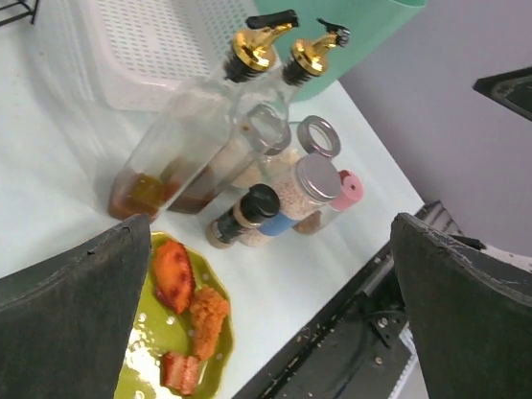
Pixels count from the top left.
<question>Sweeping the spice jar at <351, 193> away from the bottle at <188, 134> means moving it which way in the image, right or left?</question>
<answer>right</answer>
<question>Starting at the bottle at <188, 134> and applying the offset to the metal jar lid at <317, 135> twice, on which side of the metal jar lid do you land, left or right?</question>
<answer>right</answer>
